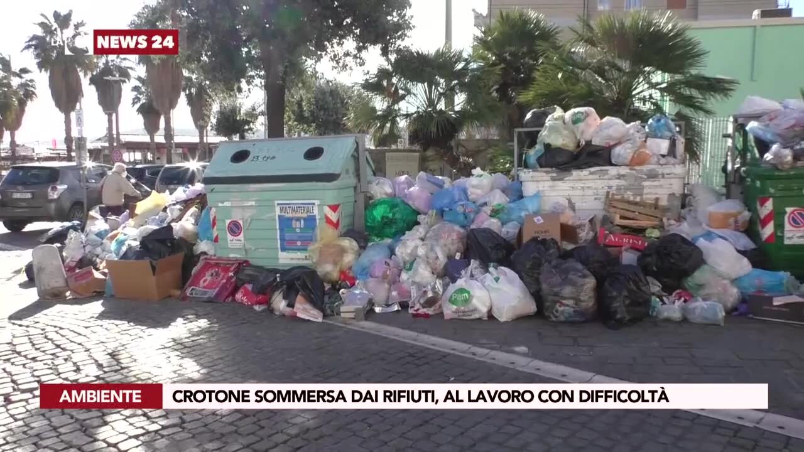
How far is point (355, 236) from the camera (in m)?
6.609
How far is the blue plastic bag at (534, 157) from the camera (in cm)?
674.2
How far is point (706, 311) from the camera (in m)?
5.086
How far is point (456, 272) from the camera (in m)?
5.883
